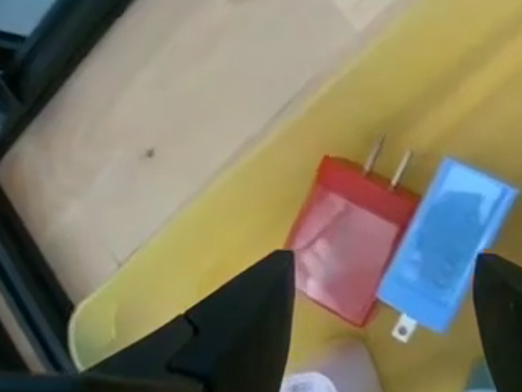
Question: Give the straight-line distance between the red plug block at (x=346, y=238) and the tool tip.
Answer: 9.5 cm

